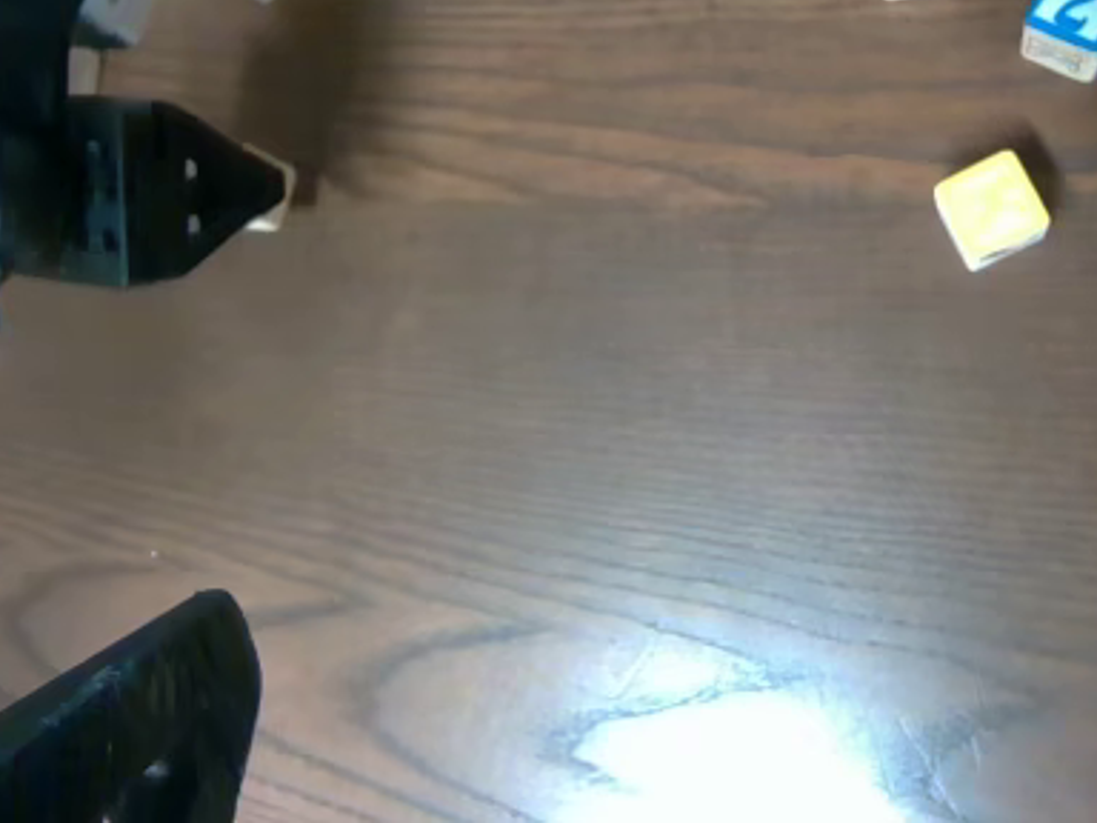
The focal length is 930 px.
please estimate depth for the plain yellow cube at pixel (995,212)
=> 322 mm
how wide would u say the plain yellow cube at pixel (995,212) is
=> 33 mm
